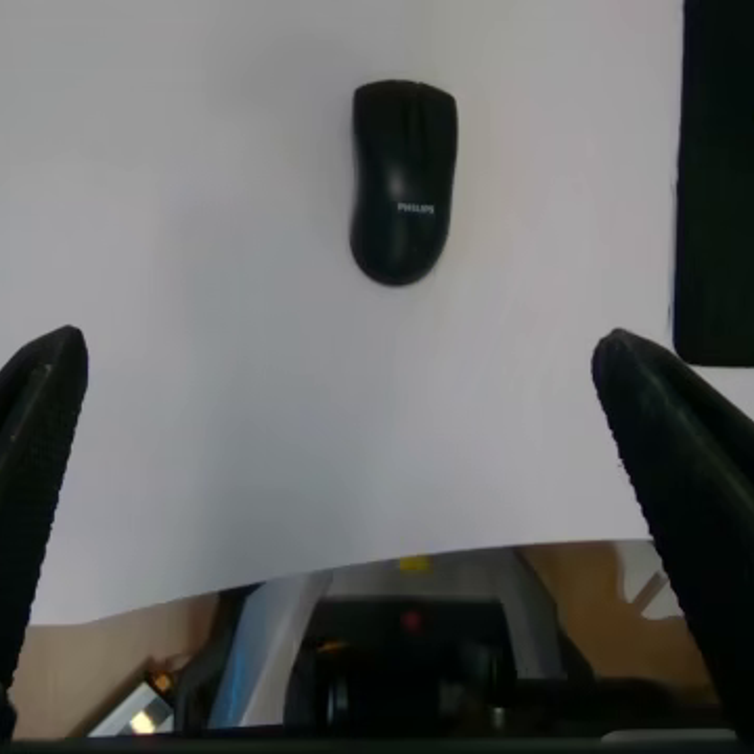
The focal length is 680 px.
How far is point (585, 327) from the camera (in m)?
0.41
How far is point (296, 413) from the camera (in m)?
0.38
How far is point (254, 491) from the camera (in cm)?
37.5
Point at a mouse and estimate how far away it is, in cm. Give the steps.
Location: (405, 118)
Endpoints: (402, 284), (405, 82)
Apparent span = sqrt((405 - 402)**2 + (284 - 82)**2) = 202 px
Real span ~ 10.7 cm
Distance from the camera = focal length * real span / apparent span = 680 * 10.7 / 202 = 36.0 cm
